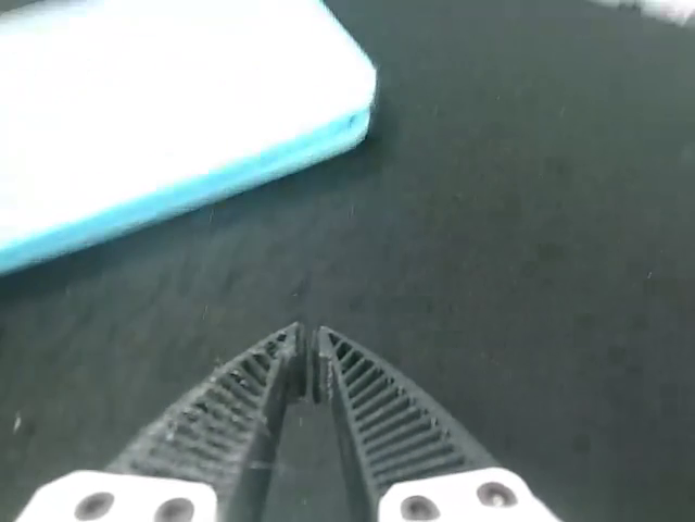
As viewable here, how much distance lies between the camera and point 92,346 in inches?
7.22

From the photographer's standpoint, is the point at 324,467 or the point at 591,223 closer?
the point at 324,467

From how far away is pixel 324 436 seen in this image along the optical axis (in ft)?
0.570

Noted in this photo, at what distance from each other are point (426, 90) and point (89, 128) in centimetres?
16.6

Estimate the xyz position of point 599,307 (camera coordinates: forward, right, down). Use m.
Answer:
(0.208, 0.109, 0.021)

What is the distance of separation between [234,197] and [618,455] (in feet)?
0.598

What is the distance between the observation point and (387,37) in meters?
0.275

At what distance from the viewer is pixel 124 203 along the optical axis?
20.9 cm

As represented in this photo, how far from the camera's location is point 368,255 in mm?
210

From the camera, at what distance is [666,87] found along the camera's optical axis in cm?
27.5

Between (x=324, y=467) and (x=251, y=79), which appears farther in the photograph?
(x=251, y=79)

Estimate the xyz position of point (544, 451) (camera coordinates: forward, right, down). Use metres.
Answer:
(0.177, 0.073, 0.070)

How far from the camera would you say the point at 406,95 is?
256mm

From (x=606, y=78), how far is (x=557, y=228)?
4.33 inches

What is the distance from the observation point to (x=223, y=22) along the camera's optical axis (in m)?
0.268

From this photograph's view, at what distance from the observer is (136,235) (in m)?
0.207

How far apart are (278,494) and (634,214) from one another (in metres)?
0.199

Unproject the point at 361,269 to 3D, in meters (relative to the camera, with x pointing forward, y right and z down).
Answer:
(0.207, 0.008, 0.005)

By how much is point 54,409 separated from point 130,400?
25 millimetres

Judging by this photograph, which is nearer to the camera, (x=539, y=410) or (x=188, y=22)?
(x=539, y=410)

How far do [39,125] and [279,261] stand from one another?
0.428 ft
